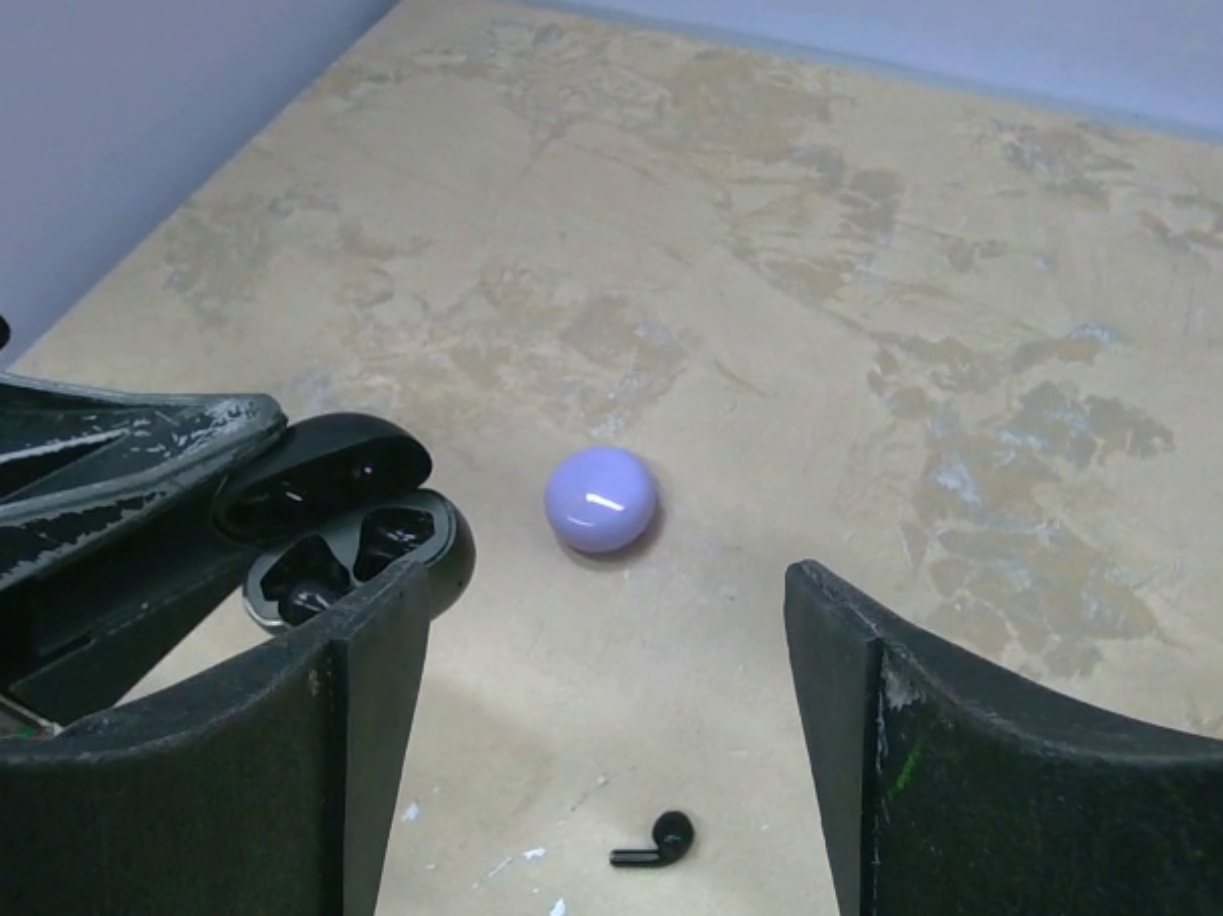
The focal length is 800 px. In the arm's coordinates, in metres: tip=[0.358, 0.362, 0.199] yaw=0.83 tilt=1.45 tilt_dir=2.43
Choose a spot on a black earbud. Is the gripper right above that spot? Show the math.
Black earbud: pixel (673, 832)
Where the gripper would land: (707, 783)
Gap right in the image ≈ -0.013 m
Gap up in the image ≈ -0.019 m
Image right, in the arm's axes = (cos(yaw), sin(yaw)) = (cos(0.83), sin(0.83)) = (0.675, 0.738)
Image up, in the arm's axes = (-sin(yaw), cos(yaw)) = (-0.738, 0.675)
Move = gap right × image right + gap up × image up = -0.013 × (0.675, 0.738) + (-0.019) × (-0.738, 0.675) = (0.005, -0.022) m
Goal = tip + move = (0.358, 0.362) + (0.005, -0.022) = (0.363, 0.340) m
Distance to move = √(0.005² + (-0.022)²) = 0.023 m
Lined up (within 0.02 m)? 0.023 ≥ 0.02, so no
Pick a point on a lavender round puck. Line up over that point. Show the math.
Lavender round puck: pixel (602, 495)
Where the gripper would land: (707, 783)
Gap right in the image ≈ -0.036 m
Gap up in the image ≈ 0.116 m
Image right, in the arm's axes = (cos(yaw), sin(yaw)) = (cos(0.83), sin(0.83)) = (0.675, 0.738)
Image up, in the arm's axes = (-sin(yaw), cos(yaw)) = (-0.738, 0.675)
Move = gap right × image right + gap up × image up = -0.036 × (0.675, 0.738) + 0.116 × (-0.738, 0.675) = (-0.110, 0.052) m
Goal = tip + move = (0.358, 0.362) + (-0.110, 0.052) = (0.248, 0.414) m
Distance to move = √((-0.110)² + 0.052²) = 0.122 m
Lined up already (within 0.02 m)? 0.122 ≥ 0.02, so no
